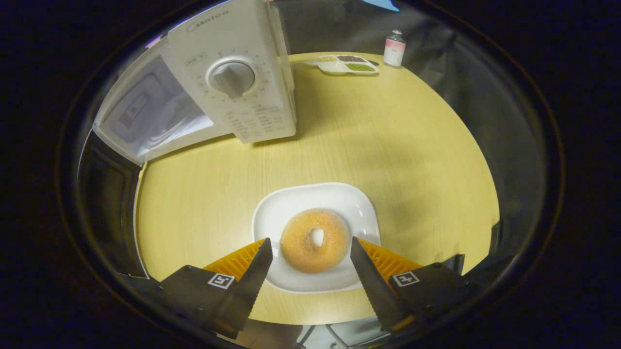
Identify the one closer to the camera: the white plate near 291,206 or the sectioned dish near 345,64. The closer one is the white plate.
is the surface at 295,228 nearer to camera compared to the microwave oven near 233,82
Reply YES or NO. NO
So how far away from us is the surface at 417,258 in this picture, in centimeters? The depth is 14.4 cm.
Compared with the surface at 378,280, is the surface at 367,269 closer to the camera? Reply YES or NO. NO
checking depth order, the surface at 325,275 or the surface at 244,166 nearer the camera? The surface at 325,275 is the nearer one.
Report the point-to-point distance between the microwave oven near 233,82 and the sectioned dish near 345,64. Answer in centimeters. That's roughly 34.6 cm.
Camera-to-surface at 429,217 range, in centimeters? Close to 16.2 cm.
